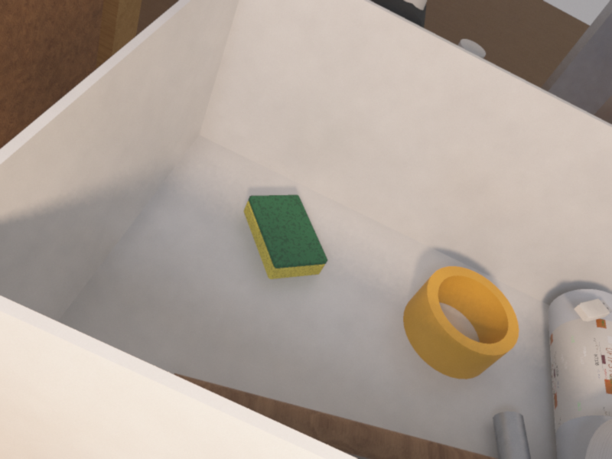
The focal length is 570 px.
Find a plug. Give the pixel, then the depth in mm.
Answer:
[593, 310], 545 mm

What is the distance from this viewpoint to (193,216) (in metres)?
0.552

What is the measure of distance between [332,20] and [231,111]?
15.2 cm

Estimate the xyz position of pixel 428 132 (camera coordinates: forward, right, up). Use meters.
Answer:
(0.555, 0.120, 0.095)

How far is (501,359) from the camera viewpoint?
576 mm

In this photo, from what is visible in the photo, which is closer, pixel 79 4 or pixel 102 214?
pixel 102 214

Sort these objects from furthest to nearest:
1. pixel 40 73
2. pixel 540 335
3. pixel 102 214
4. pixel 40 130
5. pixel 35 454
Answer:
pixel 40 73 → pixel 540 335 → pixel 102 214 → pixel 35 454 → pixel 40 130

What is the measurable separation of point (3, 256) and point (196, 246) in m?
0.248

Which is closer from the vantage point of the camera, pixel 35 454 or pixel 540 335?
pixel 35 454

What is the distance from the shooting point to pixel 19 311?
203mm

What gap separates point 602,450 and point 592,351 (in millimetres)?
134

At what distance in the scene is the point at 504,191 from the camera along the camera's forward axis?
0.576 metres

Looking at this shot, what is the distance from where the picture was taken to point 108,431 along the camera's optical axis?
0.801 feet

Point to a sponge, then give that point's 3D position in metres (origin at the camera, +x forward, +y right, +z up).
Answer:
(284, 236), at (0.544, -0.020, -0.007)

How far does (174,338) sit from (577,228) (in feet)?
1.360

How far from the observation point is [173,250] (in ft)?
1.696

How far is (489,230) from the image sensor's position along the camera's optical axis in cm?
61.3

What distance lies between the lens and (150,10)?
226.6cm

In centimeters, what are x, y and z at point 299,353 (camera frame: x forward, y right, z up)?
(49.5, -0.6, -10.8)
